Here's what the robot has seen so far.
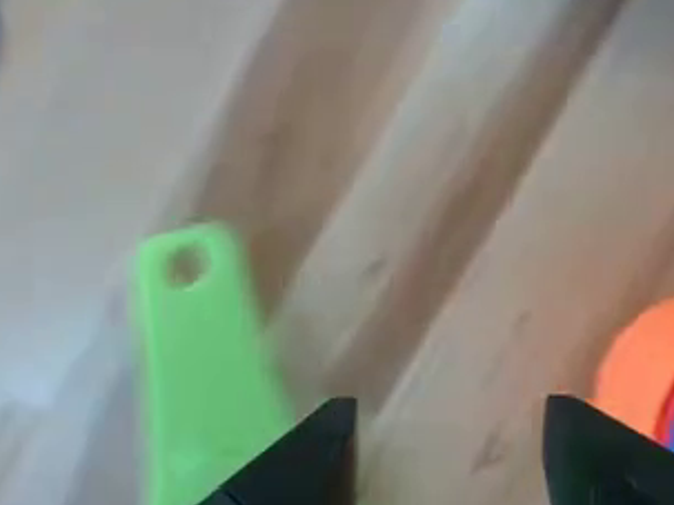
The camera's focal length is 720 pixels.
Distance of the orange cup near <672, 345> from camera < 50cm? Yep
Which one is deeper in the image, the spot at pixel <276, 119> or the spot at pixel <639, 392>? The spot at pixel <276, 119>
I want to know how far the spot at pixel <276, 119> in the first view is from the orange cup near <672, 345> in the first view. 12.8cm
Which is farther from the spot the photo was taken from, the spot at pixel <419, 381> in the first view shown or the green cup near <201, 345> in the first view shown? The spot at pixel <419, 381> in the first view shown
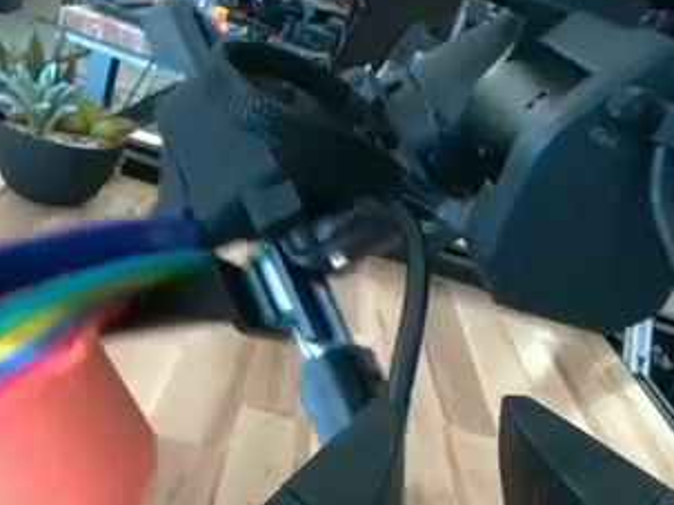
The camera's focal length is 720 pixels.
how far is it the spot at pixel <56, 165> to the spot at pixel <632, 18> 48.5cm
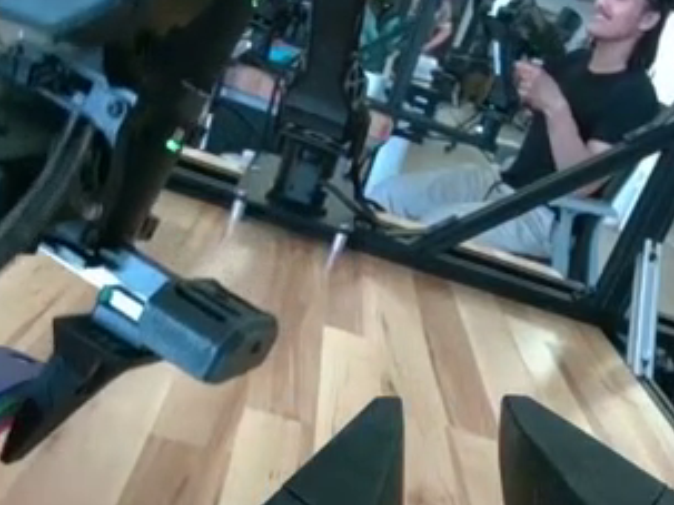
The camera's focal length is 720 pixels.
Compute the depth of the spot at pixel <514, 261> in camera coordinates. 83.4cm
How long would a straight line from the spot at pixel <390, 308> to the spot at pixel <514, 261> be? 25.0cm
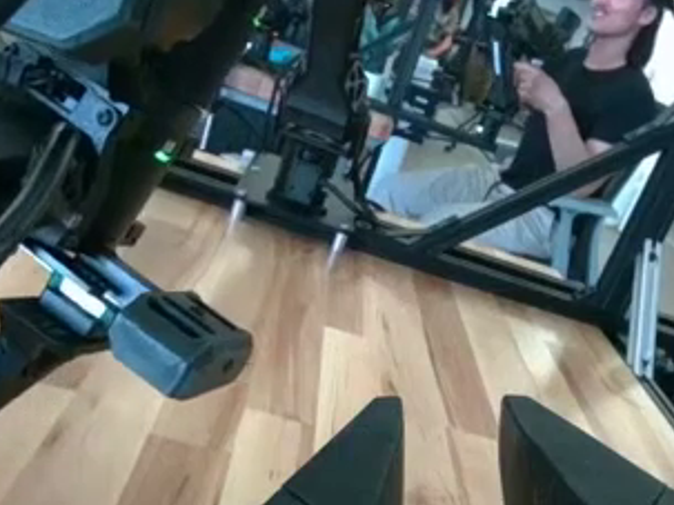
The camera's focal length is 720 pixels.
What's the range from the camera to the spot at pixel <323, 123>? 70.6cm
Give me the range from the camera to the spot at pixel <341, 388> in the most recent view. 48.4cm
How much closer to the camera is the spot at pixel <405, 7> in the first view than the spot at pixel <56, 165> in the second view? 37.3cm
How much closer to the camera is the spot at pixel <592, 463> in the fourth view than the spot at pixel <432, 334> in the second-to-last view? 54.2cm
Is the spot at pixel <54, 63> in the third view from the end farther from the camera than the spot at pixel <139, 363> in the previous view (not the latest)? Yep
